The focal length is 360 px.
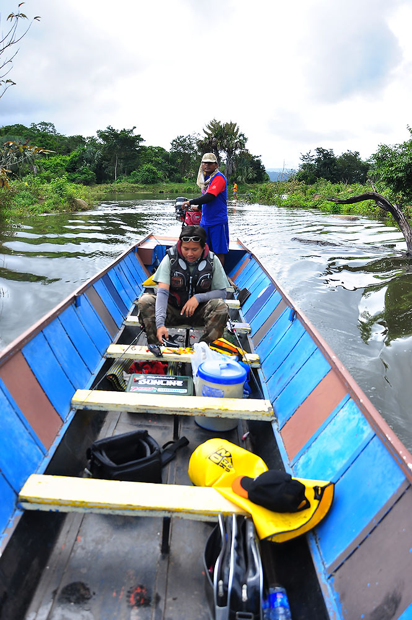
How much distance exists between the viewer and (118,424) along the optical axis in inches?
119

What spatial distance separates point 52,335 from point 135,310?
2.31 m

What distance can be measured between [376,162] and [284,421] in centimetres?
1128

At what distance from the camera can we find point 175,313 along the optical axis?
3.77 metres

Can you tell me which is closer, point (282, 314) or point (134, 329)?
point (282, 314)

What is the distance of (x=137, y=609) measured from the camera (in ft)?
5.67

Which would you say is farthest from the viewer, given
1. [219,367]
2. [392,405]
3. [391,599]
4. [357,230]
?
[357,230]

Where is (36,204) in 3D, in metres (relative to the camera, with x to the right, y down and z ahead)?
(-9.89, -6.14, 20.89)

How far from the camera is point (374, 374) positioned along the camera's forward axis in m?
4.94

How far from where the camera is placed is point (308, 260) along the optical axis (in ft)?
38.4

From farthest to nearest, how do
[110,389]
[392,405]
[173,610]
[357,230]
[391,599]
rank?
[357,230] > [392,405] > [110,389] > [173,610] > [391,599]

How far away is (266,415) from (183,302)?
1.60 m

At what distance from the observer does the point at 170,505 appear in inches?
69.7

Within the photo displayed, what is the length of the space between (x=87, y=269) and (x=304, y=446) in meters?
9.40

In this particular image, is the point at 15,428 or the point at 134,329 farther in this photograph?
the point at 134,329

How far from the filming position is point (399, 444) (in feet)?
5.29

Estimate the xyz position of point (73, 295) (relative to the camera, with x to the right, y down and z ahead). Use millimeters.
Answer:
(-1249, -137, 3365)

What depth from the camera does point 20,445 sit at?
1985 millimetres

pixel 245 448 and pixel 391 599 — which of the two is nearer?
pixel 391 599

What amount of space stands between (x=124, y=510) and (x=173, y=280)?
217 cm

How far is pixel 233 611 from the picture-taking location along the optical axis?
1.49 metres

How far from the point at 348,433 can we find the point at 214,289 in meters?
2.13

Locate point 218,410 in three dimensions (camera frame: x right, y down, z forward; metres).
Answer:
(0.09, 0.70, 2.49)
